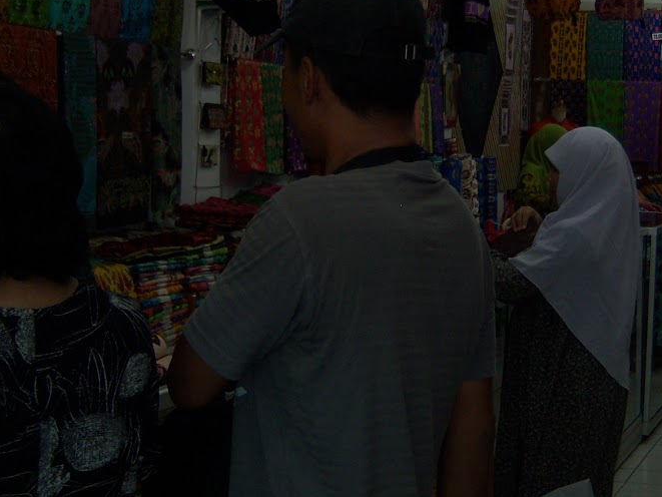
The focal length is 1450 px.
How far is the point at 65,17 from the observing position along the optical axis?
6.51m

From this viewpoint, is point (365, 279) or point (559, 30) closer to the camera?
point (365, 279)

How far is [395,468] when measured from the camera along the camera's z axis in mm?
1950

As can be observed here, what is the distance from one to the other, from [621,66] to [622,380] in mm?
9581

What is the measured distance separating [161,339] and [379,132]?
3.22 meters

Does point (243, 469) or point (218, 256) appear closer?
point (243, 469)

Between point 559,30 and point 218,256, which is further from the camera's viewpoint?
point 559,30

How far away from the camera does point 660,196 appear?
32.4 ft

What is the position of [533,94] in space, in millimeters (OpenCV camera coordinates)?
(1917, -1455, 13646)

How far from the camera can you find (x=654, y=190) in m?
9.94

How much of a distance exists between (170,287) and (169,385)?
3780 millimetres

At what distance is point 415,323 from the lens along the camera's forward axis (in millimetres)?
1941

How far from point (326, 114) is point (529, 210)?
3264 millimetres

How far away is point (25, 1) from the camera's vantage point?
6209 millimetres

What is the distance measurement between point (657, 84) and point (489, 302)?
11.4m

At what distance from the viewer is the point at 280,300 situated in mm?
1842

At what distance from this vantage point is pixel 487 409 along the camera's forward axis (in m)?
2.17

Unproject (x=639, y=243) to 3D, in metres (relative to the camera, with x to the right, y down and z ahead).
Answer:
(0.87, -0.01, 4.09)

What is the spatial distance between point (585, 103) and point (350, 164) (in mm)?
11769

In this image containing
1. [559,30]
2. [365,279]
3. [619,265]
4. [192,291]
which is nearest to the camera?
[365,279]

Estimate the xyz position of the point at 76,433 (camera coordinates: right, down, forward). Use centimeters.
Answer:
(-30, 22, 176)

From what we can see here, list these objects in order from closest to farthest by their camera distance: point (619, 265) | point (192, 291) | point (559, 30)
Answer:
point (619, 265) < point (192, 291) < point (559, 30)

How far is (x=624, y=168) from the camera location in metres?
4.12
